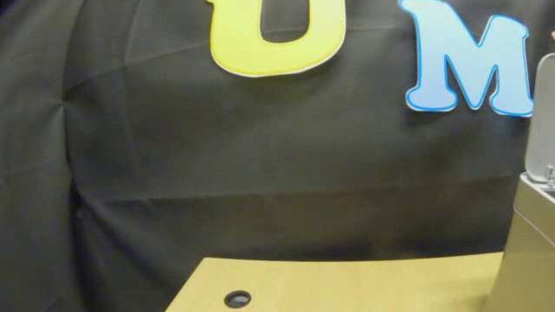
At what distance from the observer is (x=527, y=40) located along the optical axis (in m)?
0.442

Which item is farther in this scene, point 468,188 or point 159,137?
point 159,137

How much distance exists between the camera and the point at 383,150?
583 mm

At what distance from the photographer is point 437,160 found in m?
0.553

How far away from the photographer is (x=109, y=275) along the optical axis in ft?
2.824

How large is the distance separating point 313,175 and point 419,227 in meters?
0.299

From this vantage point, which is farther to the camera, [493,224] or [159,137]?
[159,137]

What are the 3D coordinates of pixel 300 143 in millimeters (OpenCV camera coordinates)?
(50, -34, 628)

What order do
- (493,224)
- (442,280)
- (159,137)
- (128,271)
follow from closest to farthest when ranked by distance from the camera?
1. (442,280)
2. (493,224)
3. (159,137)
4. (128,271)

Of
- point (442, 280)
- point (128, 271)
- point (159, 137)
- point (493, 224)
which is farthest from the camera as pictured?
point (128, 271)

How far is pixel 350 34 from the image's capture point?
0.564 meters

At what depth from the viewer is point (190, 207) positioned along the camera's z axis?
0.727 m

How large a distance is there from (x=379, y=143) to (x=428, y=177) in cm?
14.7

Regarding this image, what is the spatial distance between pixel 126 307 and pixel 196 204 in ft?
2.267

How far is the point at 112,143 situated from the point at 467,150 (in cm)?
97.9

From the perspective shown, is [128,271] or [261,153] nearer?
[261,153]

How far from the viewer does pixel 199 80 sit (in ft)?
2.182

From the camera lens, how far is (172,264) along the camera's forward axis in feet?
2.584

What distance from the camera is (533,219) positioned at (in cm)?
21.5

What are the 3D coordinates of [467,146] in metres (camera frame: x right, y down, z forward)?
(0.427, -0.043, 0.530)

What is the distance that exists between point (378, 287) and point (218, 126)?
0.553 m

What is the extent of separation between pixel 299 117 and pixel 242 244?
15.70 inches

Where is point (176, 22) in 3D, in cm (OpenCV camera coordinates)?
(-30.0, -43.1, 66.1)
